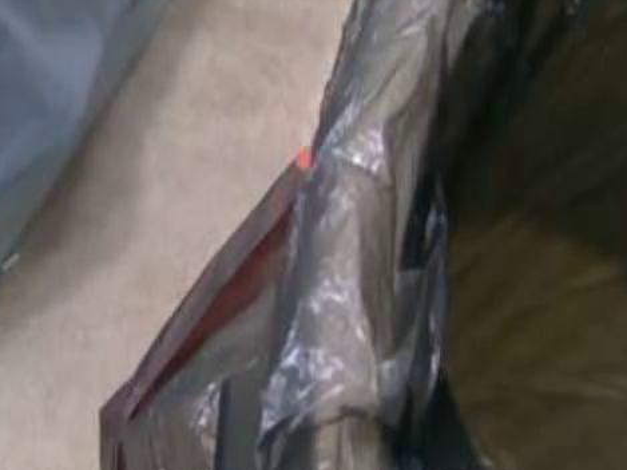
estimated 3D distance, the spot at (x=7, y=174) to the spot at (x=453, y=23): 47.5 centimetres
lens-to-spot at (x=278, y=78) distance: 94.2 centimetres
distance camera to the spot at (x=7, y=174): 52.4 centimetres
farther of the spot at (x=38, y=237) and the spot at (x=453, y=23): the spot at (x=38, y=237)
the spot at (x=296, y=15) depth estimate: 106.8 centimetres
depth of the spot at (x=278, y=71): 95.4 centimetres
